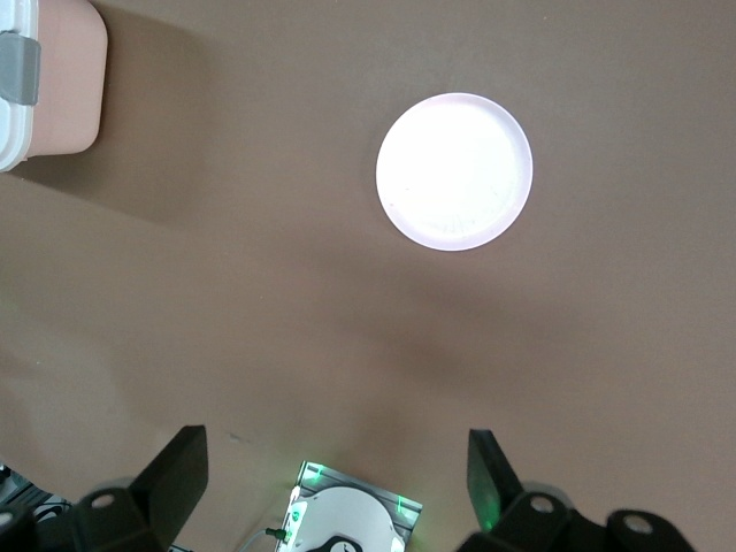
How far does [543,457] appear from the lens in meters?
0.620

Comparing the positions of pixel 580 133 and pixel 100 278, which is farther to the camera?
pixel 100 278

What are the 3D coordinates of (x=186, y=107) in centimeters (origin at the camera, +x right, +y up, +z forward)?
(-24.4, 22.6, 58.7)

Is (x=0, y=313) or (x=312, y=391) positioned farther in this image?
(x=0, y=313)

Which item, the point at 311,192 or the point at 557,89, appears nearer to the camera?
the point at 557,89

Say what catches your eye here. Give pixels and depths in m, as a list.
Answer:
- white plate (455, 171): 0.544 m

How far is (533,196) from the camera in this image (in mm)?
540

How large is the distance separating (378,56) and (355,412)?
479mm

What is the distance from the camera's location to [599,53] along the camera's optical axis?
49.4 centimetres

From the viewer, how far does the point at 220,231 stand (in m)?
0.620

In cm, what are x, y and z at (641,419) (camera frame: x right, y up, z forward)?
(35.7, -18.7, 58.3)

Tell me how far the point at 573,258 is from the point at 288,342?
399 mm

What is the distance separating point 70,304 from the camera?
0.691 meters

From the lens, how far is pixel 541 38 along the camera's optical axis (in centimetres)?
50.0

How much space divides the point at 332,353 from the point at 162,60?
453 millimetres

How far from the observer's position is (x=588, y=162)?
1.712ft

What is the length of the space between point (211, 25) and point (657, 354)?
0.702 meters

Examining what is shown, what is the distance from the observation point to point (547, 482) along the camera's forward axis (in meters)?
0.628
